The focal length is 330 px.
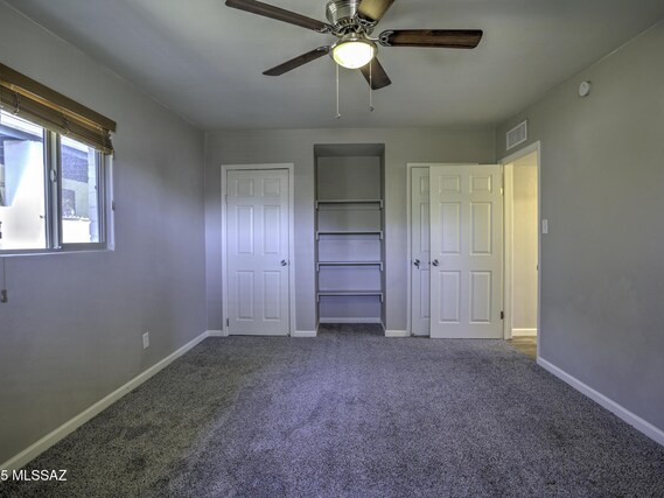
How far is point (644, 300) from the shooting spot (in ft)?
6.46

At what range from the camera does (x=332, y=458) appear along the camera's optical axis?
5.78 ft

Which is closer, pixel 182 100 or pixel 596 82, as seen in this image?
pixel 596 82

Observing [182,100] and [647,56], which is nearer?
[647,56]

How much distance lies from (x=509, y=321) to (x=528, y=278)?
1.90 ft

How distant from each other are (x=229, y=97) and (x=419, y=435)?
120 inches

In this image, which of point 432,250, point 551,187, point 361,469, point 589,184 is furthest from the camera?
point 432,250

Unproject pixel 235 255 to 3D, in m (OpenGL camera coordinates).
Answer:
(-1.17, -0.09, -3.99)

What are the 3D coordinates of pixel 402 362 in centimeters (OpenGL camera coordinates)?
(68, -109, -313)

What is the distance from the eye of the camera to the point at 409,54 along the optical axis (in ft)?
7.34

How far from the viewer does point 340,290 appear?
4.64 metres

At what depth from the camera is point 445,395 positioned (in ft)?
8.02

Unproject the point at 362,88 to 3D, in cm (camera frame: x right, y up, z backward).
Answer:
(26, 136, -276)

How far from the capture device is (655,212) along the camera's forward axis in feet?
6.20

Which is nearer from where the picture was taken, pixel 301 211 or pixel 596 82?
pixel 596 82

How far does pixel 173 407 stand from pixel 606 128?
3.61 meters

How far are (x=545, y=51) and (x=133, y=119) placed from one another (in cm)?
312

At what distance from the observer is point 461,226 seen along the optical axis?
12.3 feet

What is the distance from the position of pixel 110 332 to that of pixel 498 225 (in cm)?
385

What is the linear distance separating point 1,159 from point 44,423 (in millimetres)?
1479

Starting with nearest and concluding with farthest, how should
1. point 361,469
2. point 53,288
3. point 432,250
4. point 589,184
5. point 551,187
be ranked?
1. point 361,469
2. point 53,288
3. point 589,184
4. point 551,187
5. point 432,250

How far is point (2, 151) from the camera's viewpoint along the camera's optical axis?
5.69ft

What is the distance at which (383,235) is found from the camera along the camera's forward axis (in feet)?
13.6
